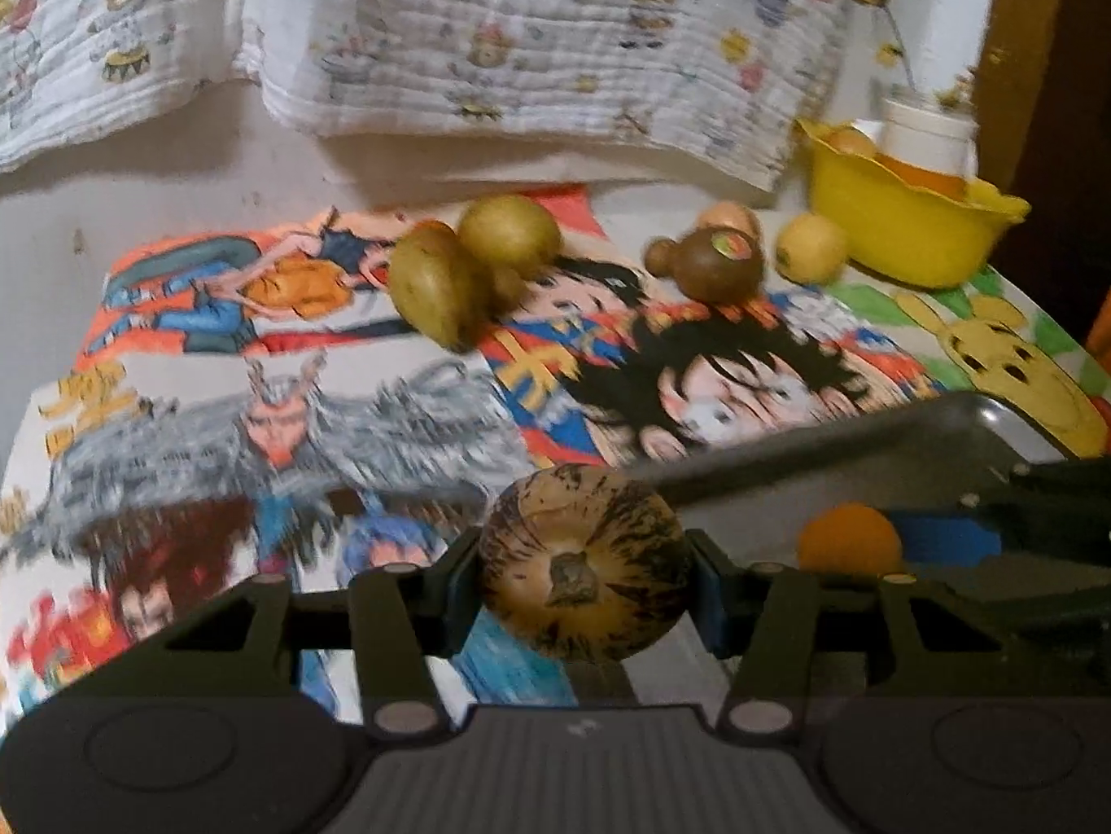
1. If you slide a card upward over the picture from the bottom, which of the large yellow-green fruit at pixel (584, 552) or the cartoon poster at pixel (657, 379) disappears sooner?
the large yellow-green fruit
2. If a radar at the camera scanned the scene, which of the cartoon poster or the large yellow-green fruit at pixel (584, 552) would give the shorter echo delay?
the large yellow-green fruit
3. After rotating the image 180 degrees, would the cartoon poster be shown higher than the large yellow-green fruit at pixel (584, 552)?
no
